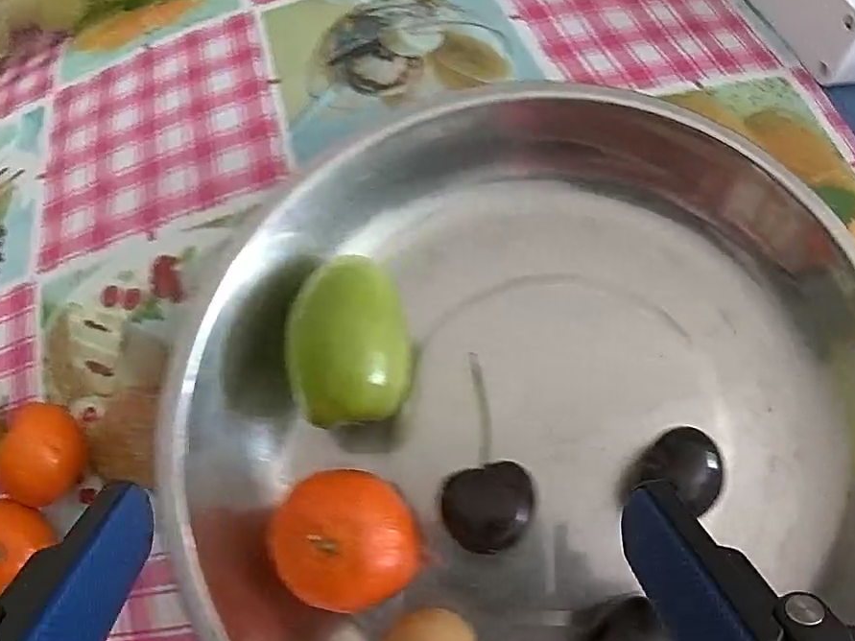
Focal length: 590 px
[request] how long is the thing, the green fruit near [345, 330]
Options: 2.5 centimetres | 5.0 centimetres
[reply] 5.0 centimetres
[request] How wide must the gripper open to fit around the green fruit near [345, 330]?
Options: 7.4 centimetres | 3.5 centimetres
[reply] 3.5 centimetres
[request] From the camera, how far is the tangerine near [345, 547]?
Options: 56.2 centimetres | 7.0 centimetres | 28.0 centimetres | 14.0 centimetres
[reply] 14.0 centimetres
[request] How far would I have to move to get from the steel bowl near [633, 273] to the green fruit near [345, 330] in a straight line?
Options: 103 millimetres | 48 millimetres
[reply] 103 millimetres
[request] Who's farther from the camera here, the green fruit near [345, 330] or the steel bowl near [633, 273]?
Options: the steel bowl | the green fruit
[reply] the steel bowl
